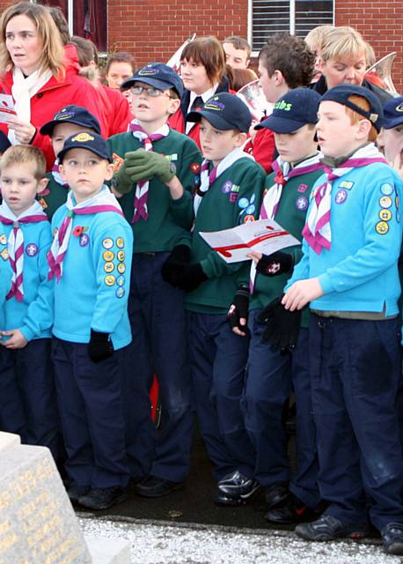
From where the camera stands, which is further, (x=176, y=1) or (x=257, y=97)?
(x=176, y=1)

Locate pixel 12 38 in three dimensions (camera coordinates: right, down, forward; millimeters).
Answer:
(-1053, -1358, 8908)

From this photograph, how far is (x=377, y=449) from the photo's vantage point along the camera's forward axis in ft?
22.8

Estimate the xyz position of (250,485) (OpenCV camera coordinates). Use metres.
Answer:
(0.25, 1.03, 8.09)

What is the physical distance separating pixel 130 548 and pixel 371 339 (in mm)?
1390

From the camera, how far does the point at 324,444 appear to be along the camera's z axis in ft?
23.8

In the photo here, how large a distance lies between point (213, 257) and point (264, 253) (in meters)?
0.59

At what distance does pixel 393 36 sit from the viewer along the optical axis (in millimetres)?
23687

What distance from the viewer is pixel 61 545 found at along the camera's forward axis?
557 centimetres

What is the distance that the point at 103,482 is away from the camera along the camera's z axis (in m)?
8.15

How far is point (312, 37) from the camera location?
10760mm

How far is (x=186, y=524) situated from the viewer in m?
7.62

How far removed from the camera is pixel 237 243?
7.45 m

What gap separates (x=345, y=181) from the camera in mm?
6971

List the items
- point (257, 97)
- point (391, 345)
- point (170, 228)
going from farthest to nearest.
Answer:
point (257, 97), point (170, 228), point (391, 345)

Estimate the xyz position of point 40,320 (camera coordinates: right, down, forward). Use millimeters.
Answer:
(-830, 197, 8209)

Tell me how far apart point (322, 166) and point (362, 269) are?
101 centimetres

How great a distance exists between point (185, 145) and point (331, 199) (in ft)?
5.63

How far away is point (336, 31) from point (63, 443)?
320 centimetres

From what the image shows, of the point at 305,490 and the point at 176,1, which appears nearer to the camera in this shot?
the point at 305,490

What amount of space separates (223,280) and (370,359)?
4.64ft

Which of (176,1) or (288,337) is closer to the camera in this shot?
(288,337)

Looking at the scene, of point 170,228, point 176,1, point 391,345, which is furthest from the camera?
point 176,1
